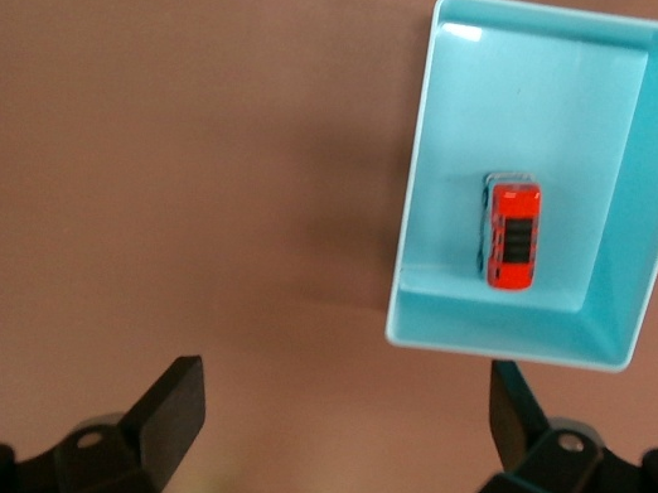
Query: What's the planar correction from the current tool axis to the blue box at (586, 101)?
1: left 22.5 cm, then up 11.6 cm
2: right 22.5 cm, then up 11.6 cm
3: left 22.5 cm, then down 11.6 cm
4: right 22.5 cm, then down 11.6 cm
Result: 2
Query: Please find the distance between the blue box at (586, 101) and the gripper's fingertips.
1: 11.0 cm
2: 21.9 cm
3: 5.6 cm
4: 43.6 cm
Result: 4
